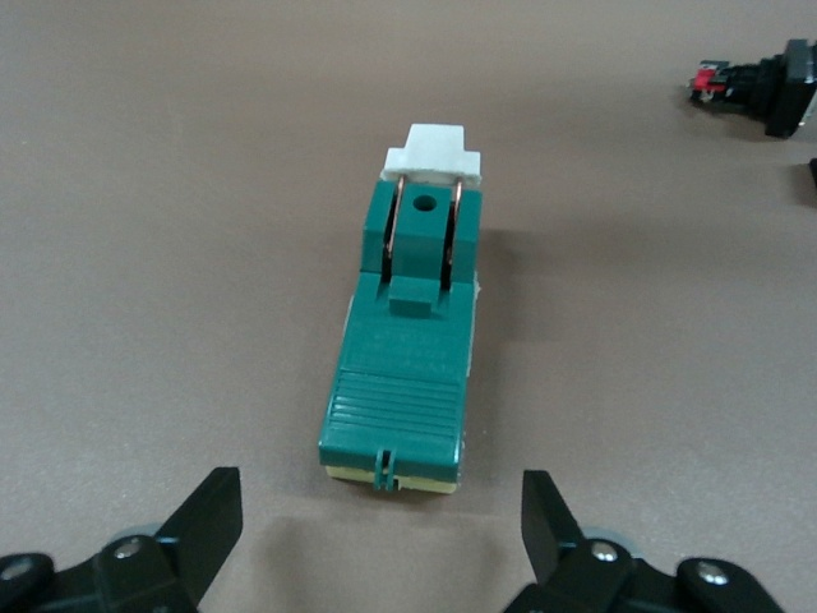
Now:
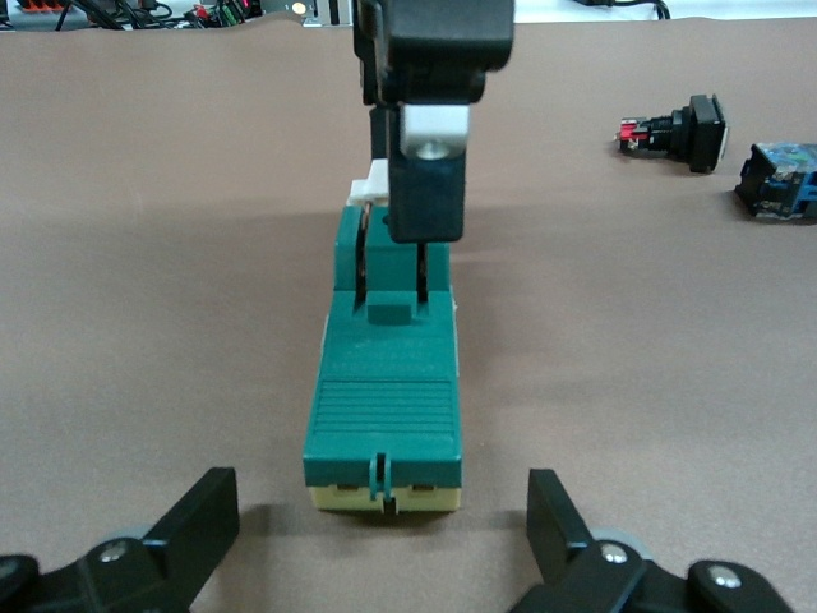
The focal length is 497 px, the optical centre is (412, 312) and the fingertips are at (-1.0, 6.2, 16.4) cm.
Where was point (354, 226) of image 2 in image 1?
[386, 203]
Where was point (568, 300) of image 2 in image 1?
[596, 285]
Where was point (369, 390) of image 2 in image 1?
[383, 385]
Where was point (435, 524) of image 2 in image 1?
[435, 502]
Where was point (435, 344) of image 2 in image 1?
[451, 342]
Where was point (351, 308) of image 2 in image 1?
[375, 293]
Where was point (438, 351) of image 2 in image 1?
[452, 351]
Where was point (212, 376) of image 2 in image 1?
[242, 339]
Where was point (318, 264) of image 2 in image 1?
[352, 221]
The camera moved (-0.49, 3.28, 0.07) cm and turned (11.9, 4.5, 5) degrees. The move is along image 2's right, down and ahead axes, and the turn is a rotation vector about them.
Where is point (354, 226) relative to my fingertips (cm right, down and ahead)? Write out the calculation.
In image 1: (386, 203)
Lens distortion: small
Without the rotation = (386, 203) rotated by (-11.9, -4.5, -5) degrees = (343, 312)
Disparity in y = 312 - 226 = 86 px
Pixels from centre = 312 - 312 = 0 px
Depth = (focal length * move down - pixels from centre * move ahead) / disparity = (497 * 3.28 - 0 * 0.07) / 86 = (1630.16 - 0) / 86 = 1630.16 / 86 = 19.0 cm
Right of the camera = (x - centre x) * depth / focal length = (354 - 412) * 19.0 / 497 = -2.2 cm
Down from the camera = (y - centre y) * depth / focal length = (226 - 312) * 19.0 / 497 = -3.3 cm
From the fingertips = (right, down, depth) - fingertips = (-2.2, -3.3, 19.0) - (-1.0, 6.2, 16.4) = (-1.2, -9.5, 2.6) cm
Would closing now pinch that exact spot? no
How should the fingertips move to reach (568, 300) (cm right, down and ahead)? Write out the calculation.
In image 1: (596, 285)
Lens distortion: small
Without the rotation = (596, 285) rotated by (-11.9, -4.5, -5) degrees = (555, 374)
Disparity in y = 374 - 300 = 74 px
Pixels from centre = 374 - 312 = 62 px
Depth = (focal length * move down - pixels from centre * move ahead) / disparity = (497 * 3.28 - 62 * 0.07) / 74 = (1630.16 - 4.34) / 74 = 1625.82 / 74 = 22.0 cm
Right of the camera = (x - centre x) * depth / focal length = (568 - 412) * 22.0 / 497 = 6.9 cm
Down from the camera = (y - centre y) * depth / focal length = (300 - 312) * 22.0 / 497 = -0.5 cm
From the fingertips = (right, down, depth) - fingertips = (6.9, -0.5, 22.0) - (-1.0, 6.2, 16.4) = (7.9, -6.7, 5.6) cm
Would closing now pinch that exact spot? no
